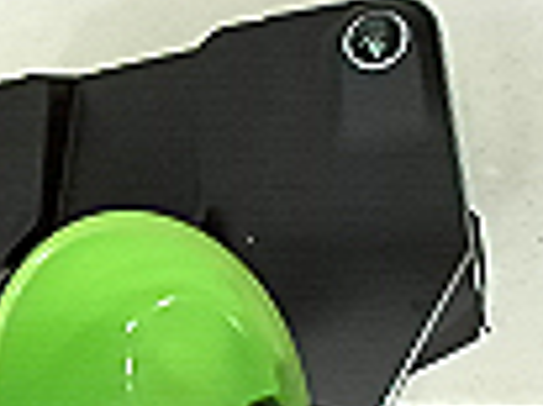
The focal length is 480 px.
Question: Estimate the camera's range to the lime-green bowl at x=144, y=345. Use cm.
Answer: Roughly 18.4 cm

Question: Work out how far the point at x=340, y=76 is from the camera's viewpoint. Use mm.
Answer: Roughly 441 mm

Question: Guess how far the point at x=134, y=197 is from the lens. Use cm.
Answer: Roughly 50.6 cm

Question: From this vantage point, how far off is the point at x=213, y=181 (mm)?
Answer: Roughly 446 mm

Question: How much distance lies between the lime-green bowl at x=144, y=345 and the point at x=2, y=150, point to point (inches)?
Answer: Roughly 18.0 in

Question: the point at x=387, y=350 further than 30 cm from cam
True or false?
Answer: True

